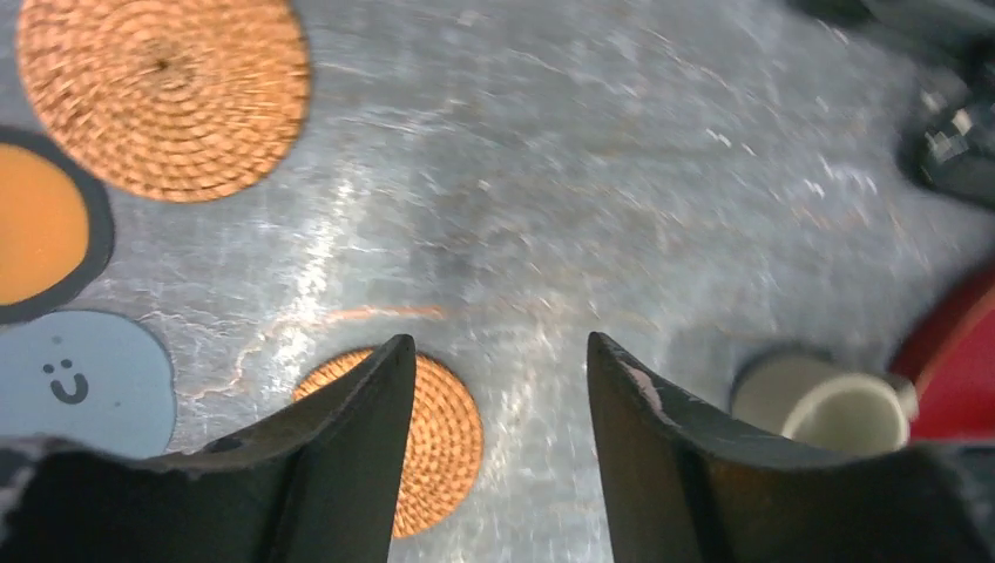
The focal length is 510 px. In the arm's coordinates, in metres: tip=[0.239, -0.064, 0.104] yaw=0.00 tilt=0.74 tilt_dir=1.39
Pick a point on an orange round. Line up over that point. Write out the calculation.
Orange round: pixel (444, 452)
Where the gripper would land: (468, 291)
Error right in the picture ~ -0.014 m
Error up in the picture ~ -0.080 m
Picture right, in the arm's axes = (cos(yaw), sin(yaw)) = (cos(0.00), sin(0.00)) = (1.000, 0.000)
Picture up, in the arm's axes = (-sin(yaw), cos(yaw)) = (0.000, 1.000)
Move = error right * picture right + error up * picture up = -0.014 * (1.000, 0.000) + (-0.080) * (0.000, 1.000) = (-0.014, -0.080) m
Target = tip + move = (0.239, -0.064) + (-0.014, -0.080) = (0.225, -0.144) m
Length of the move = sqrt((-0.014)**2 + (-0.080)**2) = 0.081 m
Lined up to begin with (within 0.02 m)? 0.081 >= 0.02, so no
